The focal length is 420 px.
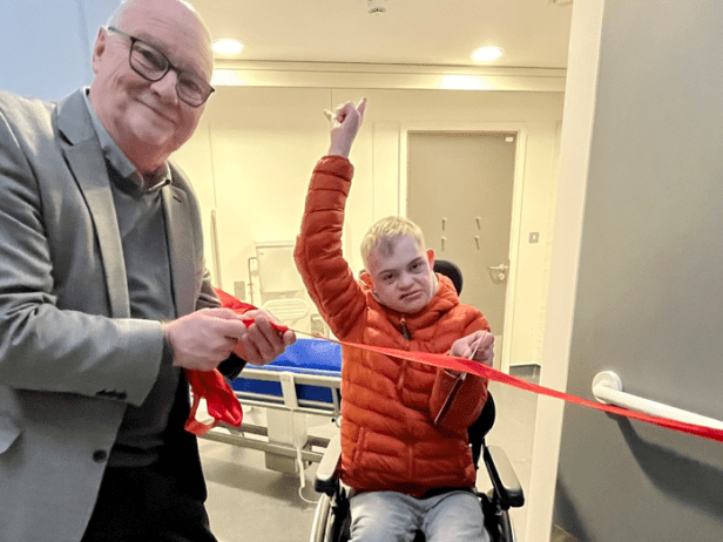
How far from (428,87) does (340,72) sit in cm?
64

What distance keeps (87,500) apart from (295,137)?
2.94 meters

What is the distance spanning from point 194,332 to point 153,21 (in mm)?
443

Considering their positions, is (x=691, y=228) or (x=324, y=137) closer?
(x=691, y=228)

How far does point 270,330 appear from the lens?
0.69 metres

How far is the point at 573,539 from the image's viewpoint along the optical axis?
1193 mm

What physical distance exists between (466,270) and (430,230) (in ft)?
1.58

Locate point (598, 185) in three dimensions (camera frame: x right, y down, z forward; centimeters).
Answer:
(55, -20, 101)

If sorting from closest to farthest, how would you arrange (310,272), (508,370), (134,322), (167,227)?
(134,322) → (167,227) → (310,272) → (508,370)

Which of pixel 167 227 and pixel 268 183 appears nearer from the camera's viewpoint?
pixel 167 227

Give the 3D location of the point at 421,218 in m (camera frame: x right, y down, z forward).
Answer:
(0.50, -0.44, 3.55)

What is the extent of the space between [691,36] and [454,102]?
8.87 feet

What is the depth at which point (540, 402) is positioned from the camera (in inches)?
49.9

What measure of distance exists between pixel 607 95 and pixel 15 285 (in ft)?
3.80

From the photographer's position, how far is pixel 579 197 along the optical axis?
106cm

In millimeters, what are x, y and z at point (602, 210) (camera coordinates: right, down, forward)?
(562, -141, 1007)

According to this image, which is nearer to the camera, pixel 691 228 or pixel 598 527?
pixel 691 228

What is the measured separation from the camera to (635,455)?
100 centimetres

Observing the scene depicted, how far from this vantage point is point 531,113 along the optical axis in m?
3.49

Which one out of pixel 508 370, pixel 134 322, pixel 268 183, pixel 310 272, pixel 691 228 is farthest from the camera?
pixel 508 370

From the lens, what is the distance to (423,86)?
9.85 feet

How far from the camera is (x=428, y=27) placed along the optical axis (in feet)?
7.30

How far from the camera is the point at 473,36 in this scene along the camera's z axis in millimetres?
2400
